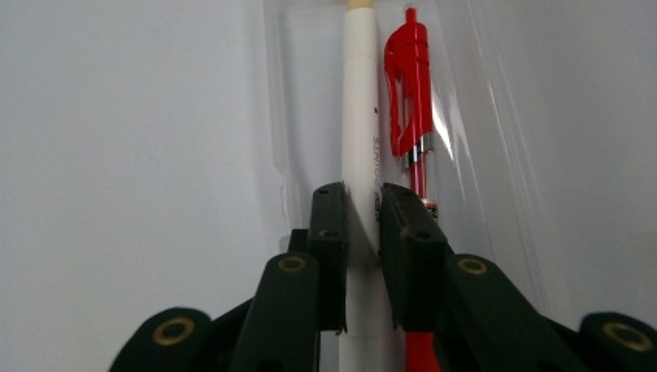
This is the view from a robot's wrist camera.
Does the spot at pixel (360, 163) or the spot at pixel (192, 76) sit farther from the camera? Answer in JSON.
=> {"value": "spot at pixel (192, 76)"}
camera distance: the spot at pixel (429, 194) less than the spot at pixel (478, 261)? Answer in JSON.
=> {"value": false}
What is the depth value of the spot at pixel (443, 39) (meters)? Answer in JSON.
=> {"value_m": 0.133}
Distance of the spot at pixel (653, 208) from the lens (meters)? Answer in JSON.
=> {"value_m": 0.116}
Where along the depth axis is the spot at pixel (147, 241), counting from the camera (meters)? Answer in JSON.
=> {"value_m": 0.116}
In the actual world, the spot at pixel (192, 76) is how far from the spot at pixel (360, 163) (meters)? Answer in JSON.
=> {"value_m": 0.081}
